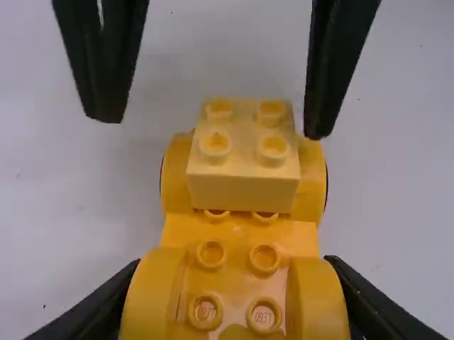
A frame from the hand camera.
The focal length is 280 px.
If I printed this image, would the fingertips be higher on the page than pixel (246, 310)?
yep

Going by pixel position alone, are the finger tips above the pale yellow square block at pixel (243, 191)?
nope

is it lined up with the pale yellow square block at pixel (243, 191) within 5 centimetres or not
yep

